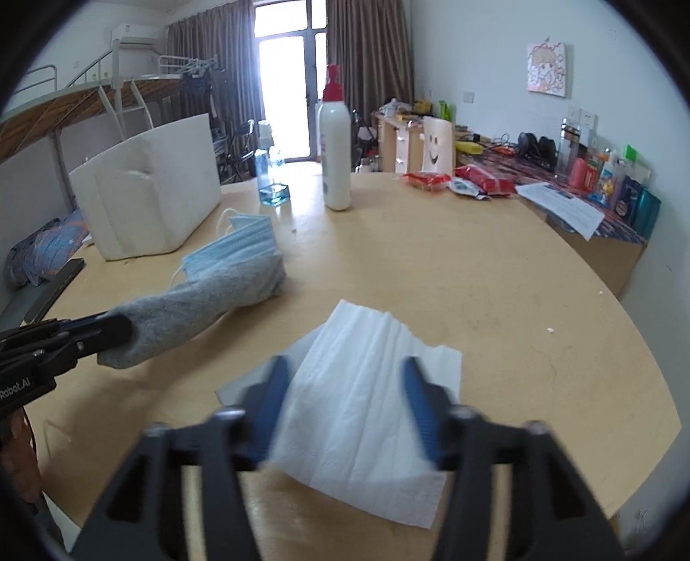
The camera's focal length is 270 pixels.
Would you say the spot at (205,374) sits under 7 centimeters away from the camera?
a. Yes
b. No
b. No
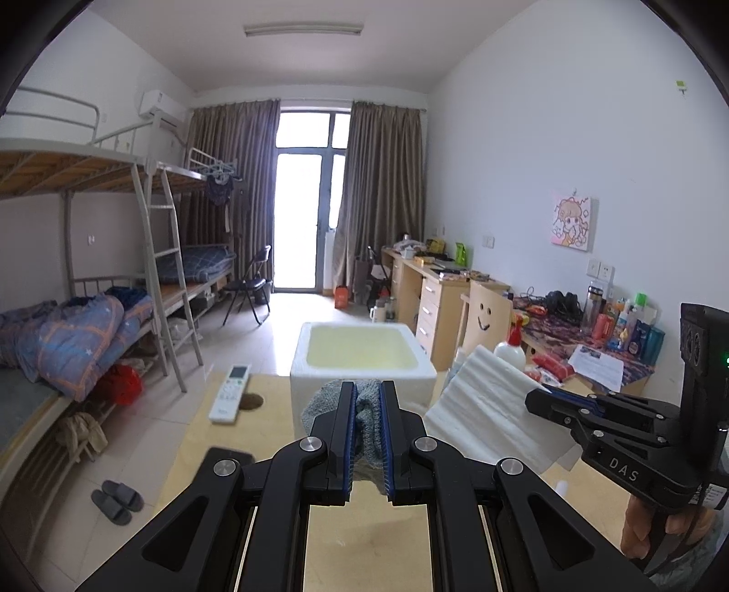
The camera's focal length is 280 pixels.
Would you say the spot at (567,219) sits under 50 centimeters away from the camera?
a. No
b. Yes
a. No
